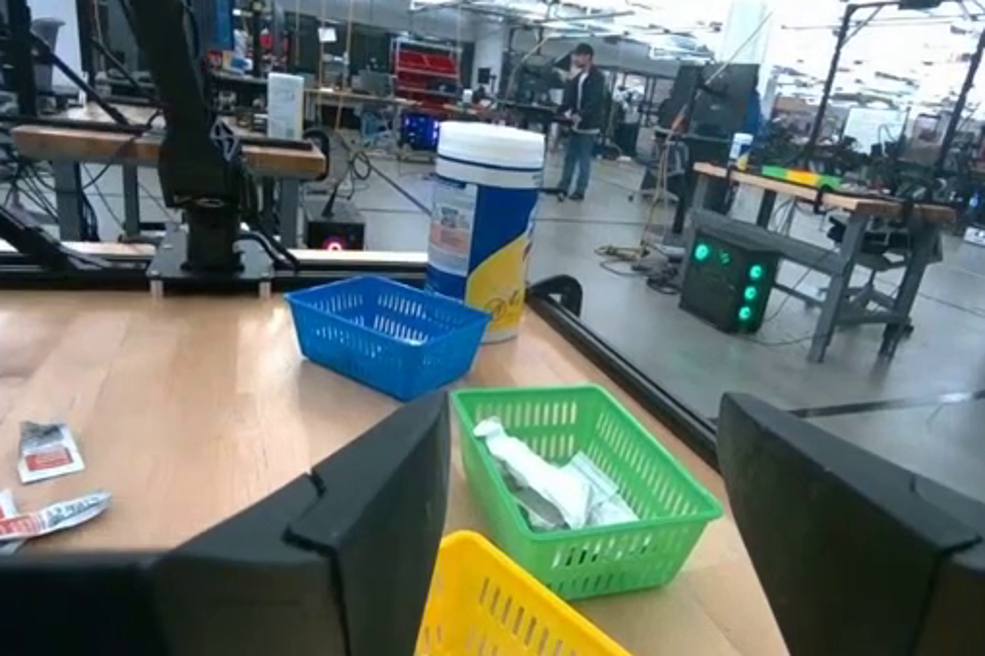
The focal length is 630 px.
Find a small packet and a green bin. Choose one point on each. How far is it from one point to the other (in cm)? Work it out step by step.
Small packet: at (49, 457), depth ≈ 39.0 cm
Green bin: at (591, 562), depth ≈ 33.6 cm
Gap in the image plane ≈ 33.6 cm
Depth gap = 39.0 - 33.6 = 5.4 cm
Straight-line distance = sqrt(gap in the image plane^2 + depth gap^2) = sqrt(33.6^2 + 5.4^2) = 34.0 cm
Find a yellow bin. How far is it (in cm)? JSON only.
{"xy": [502, 624], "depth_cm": 26.9}
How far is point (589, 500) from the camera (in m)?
0.390
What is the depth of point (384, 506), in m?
0.073
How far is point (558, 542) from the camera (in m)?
0.315
